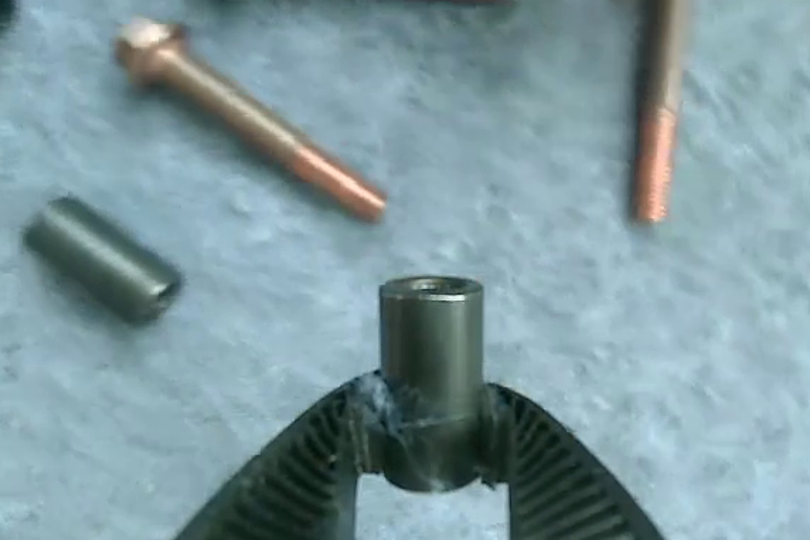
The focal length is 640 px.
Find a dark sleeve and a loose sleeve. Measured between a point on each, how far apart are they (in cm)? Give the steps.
Dark sleeve: pixel (432, 335), depth ≈ 9.7 cm
Loose sleeve: pixel (104, 260), depth ≈ 15.9 cm
Offset in the image plane ≈ 8.6 cm
Depth offset = 15.9 - 9.7 = 6.2 cm
Distance = √(offset in the image plane² + depth offset²) = √(8.6² + 6.2²) = 10.6 cm
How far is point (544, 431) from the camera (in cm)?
10.7
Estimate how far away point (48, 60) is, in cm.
16.2
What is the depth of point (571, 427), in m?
0.183
